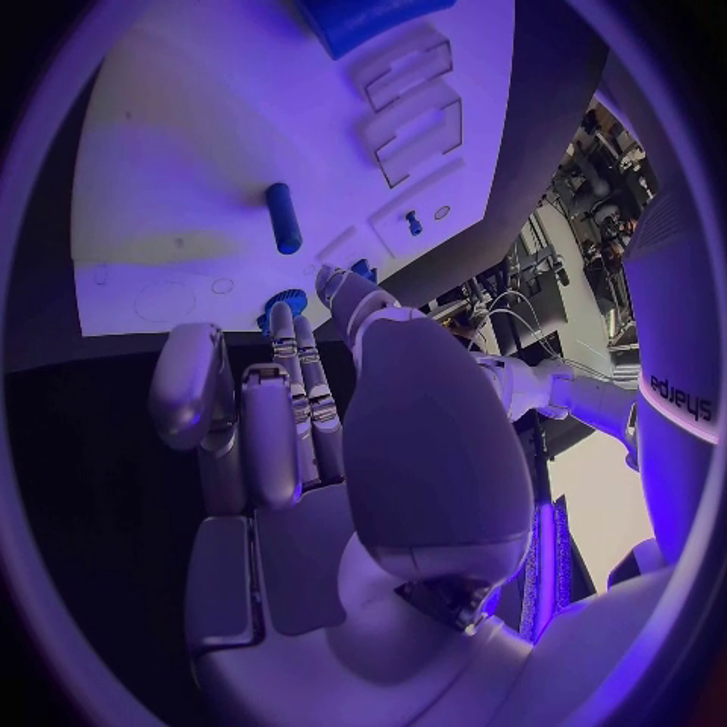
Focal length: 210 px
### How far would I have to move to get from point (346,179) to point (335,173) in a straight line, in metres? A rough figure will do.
About 0.01m.

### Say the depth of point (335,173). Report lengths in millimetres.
About 130mm.

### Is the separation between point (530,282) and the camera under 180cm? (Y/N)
Y.

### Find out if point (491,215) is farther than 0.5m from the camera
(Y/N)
N.

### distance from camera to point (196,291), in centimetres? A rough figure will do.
About 16cm.

